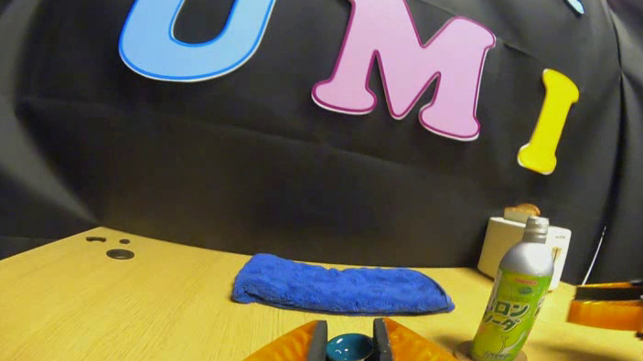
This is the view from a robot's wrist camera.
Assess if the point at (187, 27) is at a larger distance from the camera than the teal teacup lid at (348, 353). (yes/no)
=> yes
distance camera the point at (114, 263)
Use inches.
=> ~15 in
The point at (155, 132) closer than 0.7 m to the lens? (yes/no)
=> yes
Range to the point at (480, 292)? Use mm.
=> ~473 mm
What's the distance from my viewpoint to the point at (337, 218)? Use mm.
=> ~557 mm
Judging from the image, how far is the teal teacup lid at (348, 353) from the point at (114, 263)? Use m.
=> ~0.47 m
